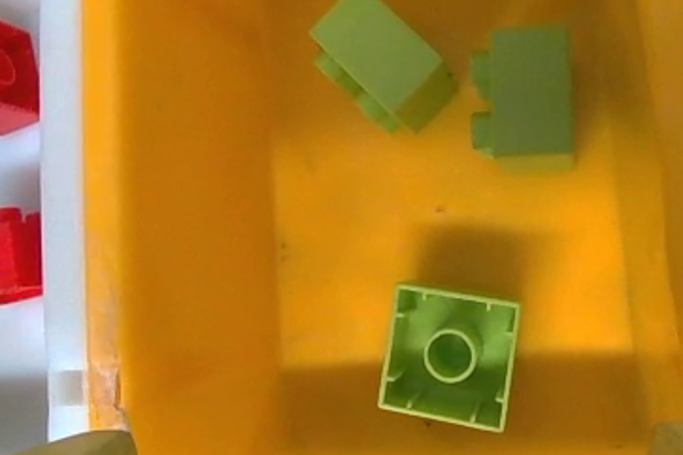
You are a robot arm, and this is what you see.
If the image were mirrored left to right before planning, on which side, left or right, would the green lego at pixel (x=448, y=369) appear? Left
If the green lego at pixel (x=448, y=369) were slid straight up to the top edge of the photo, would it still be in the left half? No
